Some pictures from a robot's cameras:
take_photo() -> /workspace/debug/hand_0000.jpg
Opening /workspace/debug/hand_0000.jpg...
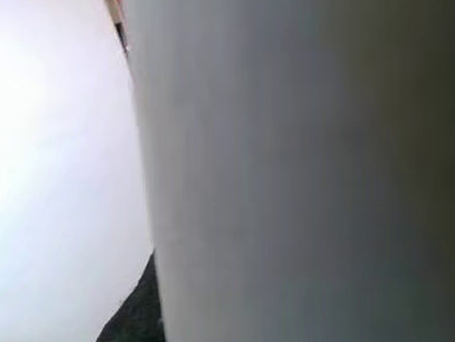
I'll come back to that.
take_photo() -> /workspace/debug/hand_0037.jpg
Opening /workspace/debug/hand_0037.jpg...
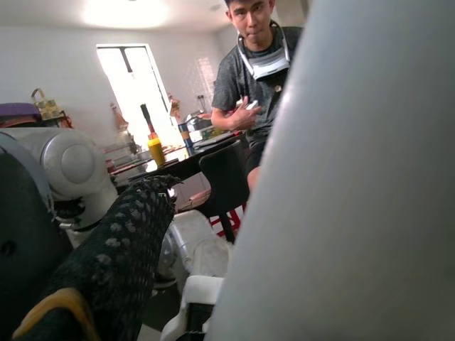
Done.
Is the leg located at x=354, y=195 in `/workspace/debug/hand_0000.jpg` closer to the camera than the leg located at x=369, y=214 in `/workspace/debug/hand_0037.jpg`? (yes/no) Yes.
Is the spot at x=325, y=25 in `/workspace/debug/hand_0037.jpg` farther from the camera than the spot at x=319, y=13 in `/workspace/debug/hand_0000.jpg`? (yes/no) Yes.
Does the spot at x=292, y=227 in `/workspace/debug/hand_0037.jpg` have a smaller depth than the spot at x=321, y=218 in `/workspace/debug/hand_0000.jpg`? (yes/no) No.
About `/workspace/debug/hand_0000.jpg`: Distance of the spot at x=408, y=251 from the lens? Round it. Approximately 2 inches.
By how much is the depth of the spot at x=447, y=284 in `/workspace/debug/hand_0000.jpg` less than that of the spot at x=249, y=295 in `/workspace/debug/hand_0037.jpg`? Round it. 1 inch.
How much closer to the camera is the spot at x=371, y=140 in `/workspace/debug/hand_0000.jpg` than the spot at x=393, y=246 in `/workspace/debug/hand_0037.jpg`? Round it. 1 inch.
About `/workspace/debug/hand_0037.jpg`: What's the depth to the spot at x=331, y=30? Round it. Approximately 3 inches.
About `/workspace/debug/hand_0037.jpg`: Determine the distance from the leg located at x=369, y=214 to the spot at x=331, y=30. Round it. Approximately 2 inches.
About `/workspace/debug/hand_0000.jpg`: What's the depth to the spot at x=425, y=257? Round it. Approximately 2 inches.
